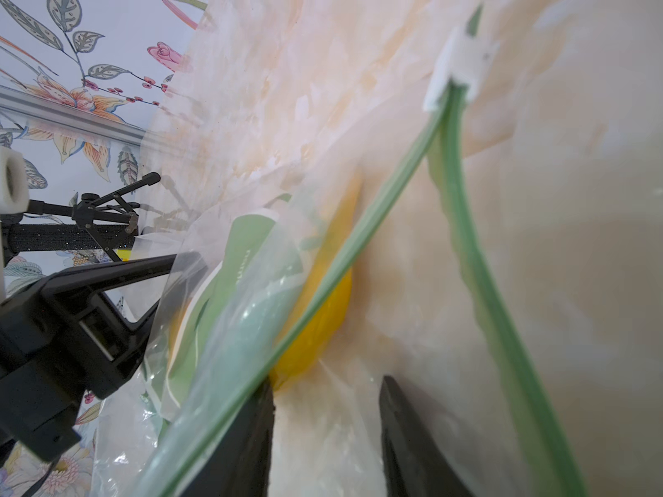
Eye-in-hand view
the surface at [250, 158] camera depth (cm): 20
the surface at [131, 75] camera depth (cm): 48
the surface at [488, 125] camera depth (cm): 8
